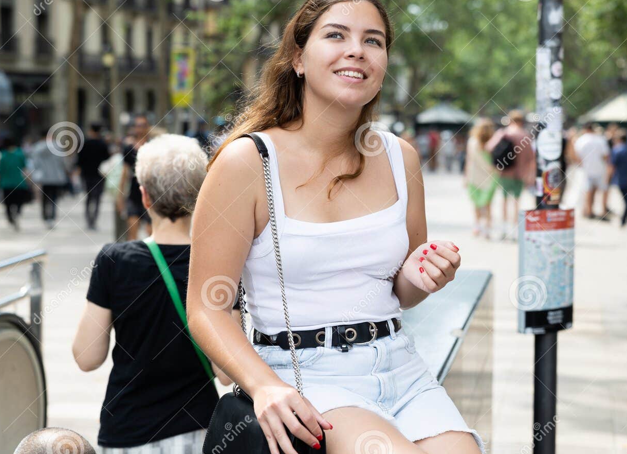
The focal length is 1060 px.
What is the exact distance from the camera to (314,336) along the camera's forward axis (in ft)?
7.24

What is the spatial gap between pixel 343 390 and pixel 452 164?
1790 inches

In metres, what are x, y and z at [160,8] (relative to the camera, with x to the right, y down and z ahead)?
(-3.80, -5.42, 26.30)

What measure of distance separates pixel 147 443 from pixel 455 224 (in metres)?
16.1

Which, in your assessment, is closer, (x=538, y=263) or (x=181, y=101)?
(x=538, y=263)

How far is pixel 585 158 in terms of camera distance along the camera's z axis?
1969cm

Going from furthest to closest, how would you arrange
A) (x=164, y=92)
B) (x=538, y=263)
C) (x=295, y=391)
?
(x=164, y=92) → (x=538, y=263) → (x=295, y=391)

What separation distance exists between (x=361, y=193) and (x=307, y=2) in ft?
1.49

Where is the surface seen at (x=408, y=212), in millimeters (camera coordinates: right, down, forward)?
(221, -33, 2478)

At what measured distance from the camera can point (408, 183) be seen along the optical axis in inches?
97.5

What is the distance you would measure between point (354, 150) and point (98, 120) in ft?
163

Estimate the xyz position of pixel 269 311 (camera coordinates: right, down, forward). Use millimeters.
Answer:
(-93, 178, 2233)

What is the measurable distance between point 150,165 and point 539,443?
6.71 feet

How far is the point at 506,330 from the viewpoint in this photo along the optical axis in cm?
891

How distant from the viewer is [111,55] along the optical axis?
34.5m

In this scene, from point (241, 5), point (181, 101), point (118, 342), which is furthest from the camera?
point (241, 5)

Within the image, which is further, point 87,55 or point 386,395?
point 87,55

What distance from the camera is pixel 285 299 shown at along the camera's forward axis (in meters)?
2.20

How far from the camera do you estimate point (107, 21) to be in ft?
140

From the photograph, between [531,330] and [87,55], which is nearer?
[531,330]

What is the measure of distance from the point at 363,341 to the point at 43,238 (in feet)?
50.1

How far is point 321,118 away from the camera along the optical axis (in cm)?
238

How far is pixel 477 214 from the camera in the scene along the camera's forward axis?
16.5m
